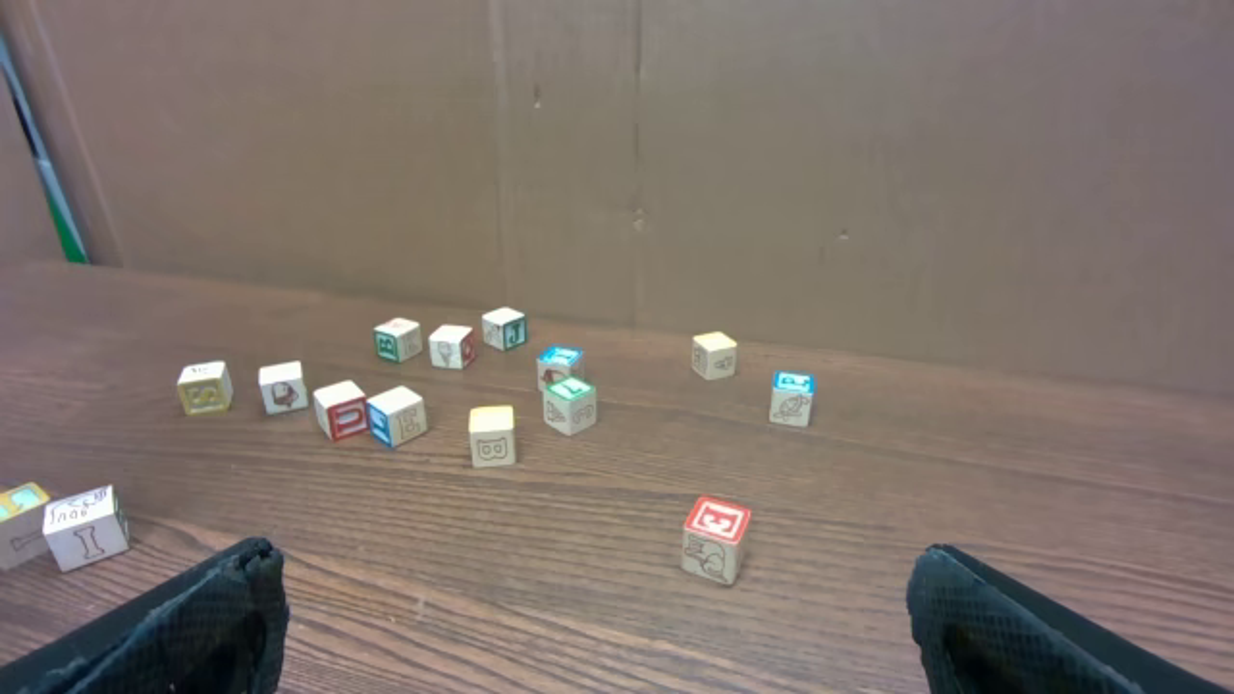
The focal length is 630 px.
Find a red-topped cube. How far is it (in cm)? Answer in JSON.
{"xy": [718, 521], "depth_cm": 33.5}
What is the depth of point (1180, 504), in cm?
39.6
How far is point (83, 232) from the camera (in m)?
0.927
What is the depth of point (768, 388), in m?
0.537
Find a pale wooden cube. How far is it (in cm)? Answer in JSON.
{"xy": [83, 519], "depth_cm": 33.9}
